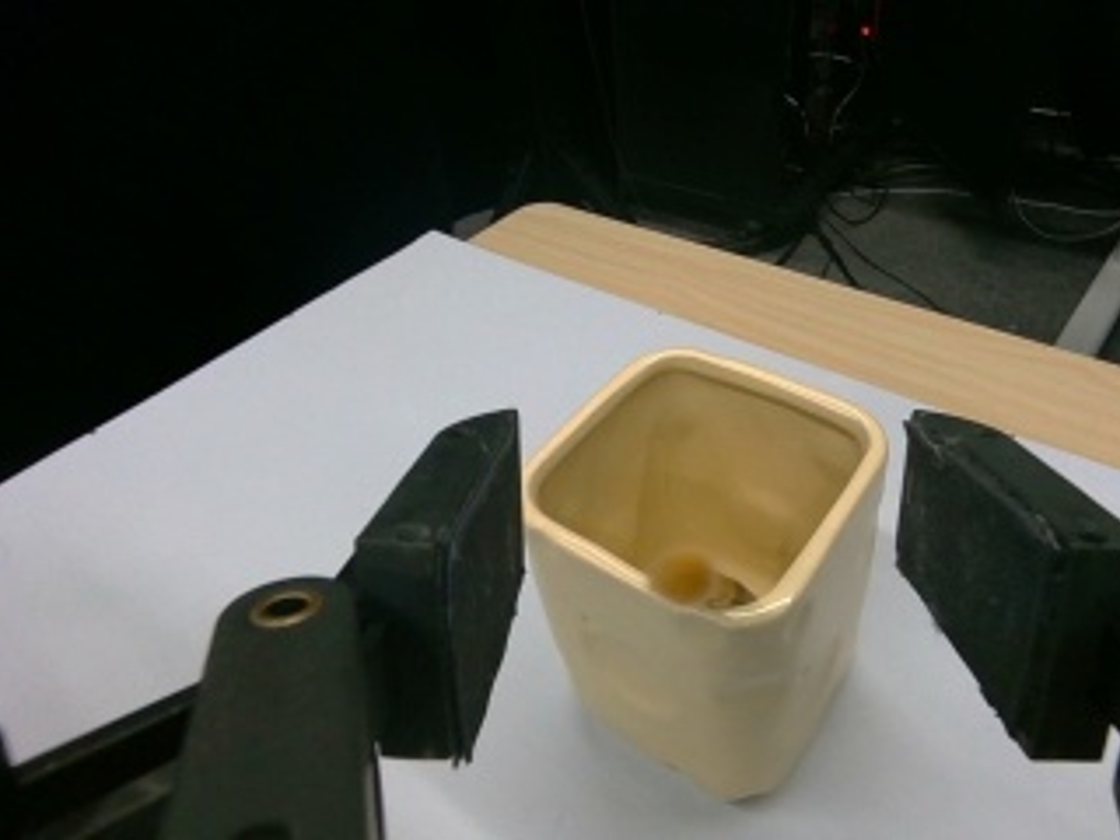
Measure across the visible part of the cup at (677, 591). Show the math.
Physical size ≈ 12.1 cm
Endpoints: (623, 732), (763, 373)
Apparent size = √((763 − 623)² + (732 − 373)²) = 385 px
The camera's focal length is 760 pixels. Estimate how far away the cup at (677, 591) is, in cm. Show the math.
Distance = focal length × physical size ÷ apparent size = 760 × 12.1 ÷ 385 = 23.9 cm
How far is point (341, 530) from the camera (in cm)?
34.2
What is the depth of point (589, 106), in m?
1.580
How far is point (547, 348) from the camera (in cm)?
43.2
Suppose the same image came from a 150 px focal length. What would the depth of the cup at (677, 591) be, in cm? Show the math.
Distance = focal length × physical size ÷ apparent size = 150 × 12.1 ÷ 385 = 4.7 cm
